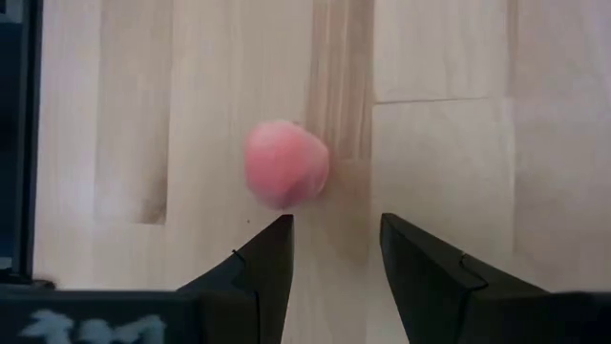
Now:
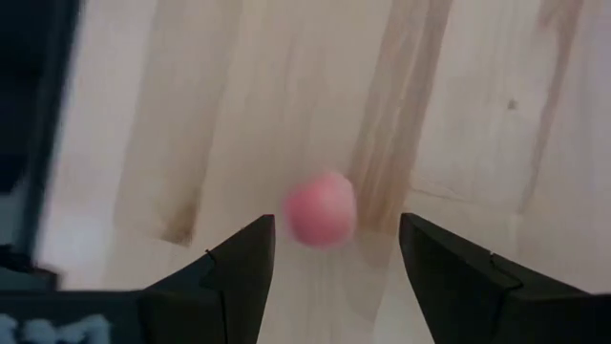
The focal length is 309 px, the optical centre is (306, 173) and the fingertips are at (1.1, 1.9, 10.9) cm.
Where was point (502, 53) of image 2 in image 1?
out of view
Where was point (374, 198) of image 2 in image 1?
[340, 126]
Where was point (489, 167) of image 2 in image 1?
[459, 61]
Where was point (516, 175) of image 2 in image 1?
[494, 54]
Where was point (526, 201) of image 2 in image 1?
[513, 79]
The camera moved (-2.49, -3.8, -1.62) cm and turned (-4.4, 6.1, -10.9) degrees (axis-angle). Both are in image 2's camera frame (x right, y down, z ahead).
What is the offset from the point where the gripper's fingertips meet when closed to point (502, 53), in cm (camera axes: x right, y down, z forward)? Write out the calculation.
In image 1: out of view, so can't triangulate
Estimated depth ≈ 12.5 cm
Right of the camera = (x - centre x) · depth / focal length = (502 - 306) · 12.5 / 309 = 7.9 cm
Down from the camera = (y - centre y) · depth / focal length = (53 - 173) · 12.5 / 309 = -4.9 cm
Offset = (right, down, depth) - fingertips = (7.9, -4.9, 12.5) - (1.1, 1.9, 10.9) = (6.8, -6.8, 1.6) cm
Is that point where the fingertips would close? no
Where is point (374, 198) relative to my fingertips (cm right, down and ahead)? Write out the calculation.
In image 1: (340, 126)
Lens distortion: small
With the camera's turn undone = (340, 126) rotated by (4.4, -6.1, 10.9) degrees = (318, 106)
Disparity in y = 106 - 198 = -92 px
Pixels from centre = 106 - 173 = -67 px
Depth = (focal length · move down - pixels from centre · move ahead) / disparity = (309 · (-3.8) - (-67) · (-1.62)) / (-92) = (-1174.2 - 108.54) / (-92) = -1282.74 / (-92) = 13.9 cm
Right of the camera = (x - centre x) · depth / focal length = (374 - 306) · 13.9 / 309 = 3.1 cm
Down from the camera = (y - centre y) · depth / focal length = (198 - 173) · 13.9 / 309 = 1.1 cm
Offset = (right, down, depth) - fingertips = (3.1, 1.1, 13.9) - (1.1, 1.9, 10.9) = (2.0, -0.8, 3.0) cm
Is that point where the fingertips would close? no
